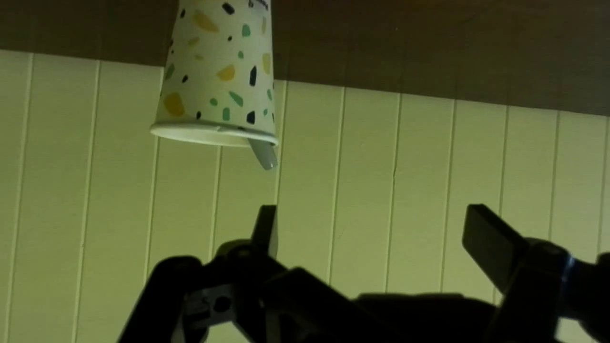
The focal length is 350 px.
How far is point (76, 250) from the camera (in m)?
0.45
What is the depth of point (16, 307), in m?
0.45
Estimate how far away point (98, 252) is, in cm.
45.6
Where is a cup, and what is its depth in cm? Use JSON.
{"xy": [218, 72], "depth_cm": 21.0}
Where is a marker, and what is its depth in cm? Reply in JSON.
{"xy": [263, 154], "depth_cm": 25.6}
